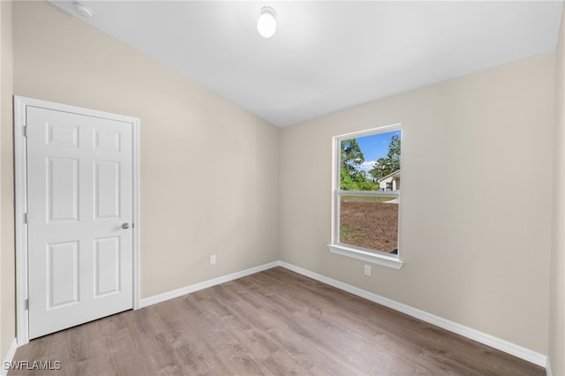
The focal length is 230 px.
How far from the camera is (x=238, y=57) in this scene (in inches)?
95.3

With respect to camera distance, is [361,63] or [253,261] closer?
[361,63]

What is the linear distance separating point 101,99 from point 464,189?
142 inches

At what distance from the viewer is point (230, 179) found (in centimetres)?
341

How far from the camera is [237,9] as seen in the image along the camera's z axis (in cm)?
188

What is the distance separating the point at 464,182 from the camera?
83.1 inches

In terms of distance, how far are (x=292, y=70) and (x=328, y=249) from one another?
231 cm

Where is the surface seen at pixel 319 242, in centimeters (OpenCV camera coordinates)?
(53, 79, 342)

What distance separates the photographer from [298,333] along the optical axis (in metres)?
2.17

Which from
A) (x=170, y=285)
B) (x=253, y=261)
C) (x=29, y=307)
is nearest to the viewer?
(x=29, y=307)

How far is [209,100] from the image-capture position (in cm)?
317

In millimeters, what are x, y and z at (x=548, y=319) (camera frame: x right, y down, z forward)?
(1975, 973, 1738)

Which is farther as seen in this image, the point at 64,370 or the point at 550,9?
the point at 64,370

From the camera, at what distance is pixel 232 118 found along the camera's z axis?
341 cm

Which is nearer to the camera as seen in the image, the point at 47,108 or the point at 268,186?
the point at 47,108

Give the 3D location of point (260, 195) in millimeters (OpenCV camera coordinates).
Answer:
(-351, 122, 3803)

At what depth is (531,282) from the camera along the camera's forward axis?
5.92 ft

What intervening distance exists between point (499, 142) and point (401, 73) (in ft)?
3.33

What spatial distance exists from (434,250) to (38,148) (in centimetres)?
377

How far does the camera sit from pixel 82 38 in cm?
228

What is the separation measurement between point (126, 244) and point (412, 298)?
3.09m

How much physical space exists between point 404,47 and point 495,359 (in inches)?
101

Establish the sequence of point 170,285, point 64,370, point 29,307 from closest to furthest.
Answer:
point 64,370
point 29,307
point 170,285
